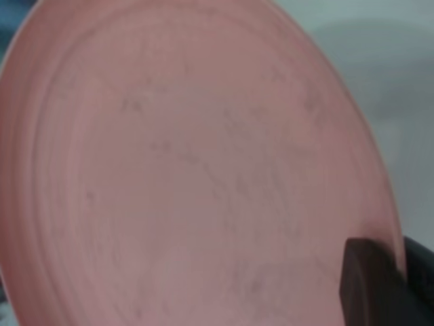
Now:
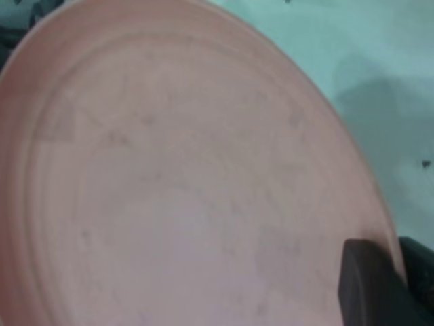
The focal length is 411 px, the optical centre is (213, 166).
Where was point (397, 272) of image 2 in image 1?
on the gripper
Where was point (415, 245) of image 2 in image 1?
on the gripper
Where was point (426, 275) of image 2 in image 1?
on the gripper
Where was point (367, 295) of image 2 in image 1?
on the gripper
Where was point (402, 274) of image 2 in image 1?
on the gripper
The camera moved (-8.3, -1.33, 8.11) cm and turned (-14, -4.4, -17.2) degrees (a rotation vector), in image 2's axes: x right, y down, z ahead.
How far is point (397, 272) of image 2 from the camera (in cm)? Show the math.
Match in image 1: it moves with the camera, so can't triangulate
Depth by eye ≈ 10.3 cm
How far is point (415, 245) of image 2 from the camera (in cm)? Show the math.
Match in image 1: it moves with the camera, so can't triangulate
Depth by eye ≈ 11.9 cm
